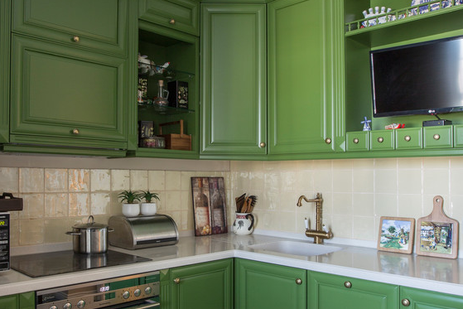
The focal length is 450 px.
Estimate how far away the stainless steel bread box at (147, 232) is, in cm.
261.1
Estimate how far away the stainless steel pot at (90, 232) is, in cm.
236.3
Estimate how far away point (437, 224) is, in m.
2.326
